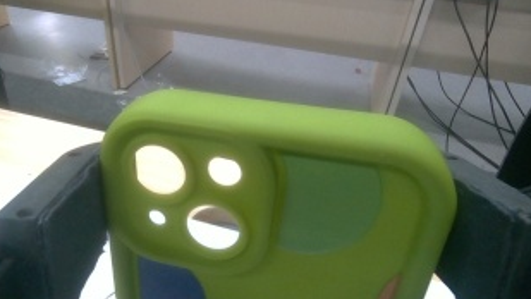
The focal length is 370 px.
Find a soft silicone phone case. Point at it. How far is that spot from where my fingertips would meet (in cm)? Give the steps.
Where the fingertips would meet: pixel (250, 159), depth: about 11.2 cm
Soft silicone phone case: pixel (280, 210), depth: about 8.3 cm
Forward = object depth - fingertip depth = 8.3 - 11.2 = -2.9 cm
Right of the fingertips: about 0.4 cm
Down from the fingertips: about 1.0 cm
Straight-line distance = sqrt(forward^2 + right^2 + down^2) = sqrt((-2.9)^2 + 0.4^2 + 1.0^2) = 3.1 cm
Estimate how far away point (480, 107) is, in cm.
140.0
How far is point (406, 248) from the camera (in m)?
0.080
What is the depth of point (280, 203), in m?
0.082
